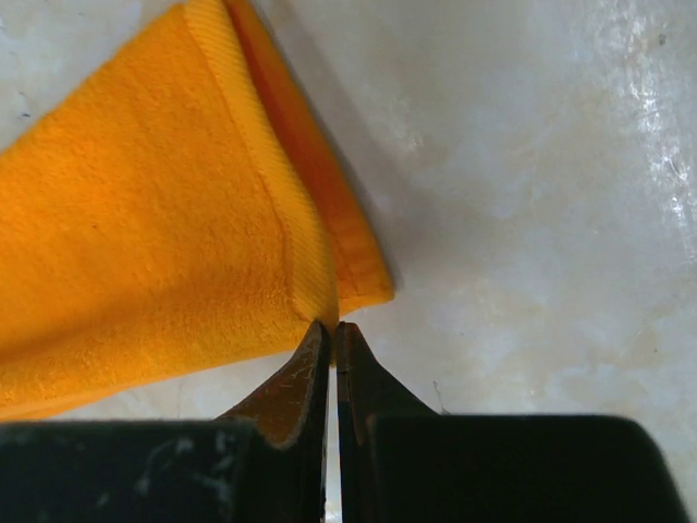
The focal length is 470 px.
Which one is less deep in the scene, pixel (282, 291) or pixel (664, 143)?
Pixel (664, 143)
which of pixel (419, 359) and pixel (346, 34) does the camera see from farther away
Pixel (419, 359)
Is the camera more than 30 cm away from pixel (389, 232)? Write 1 for yes and 0 for no.
0
distance camera pixel (144, 111)
Report lengths in cm.
17.3 cm
distance from camera to pixel (588, 267)? Report lengths in cm.
15.4 cm
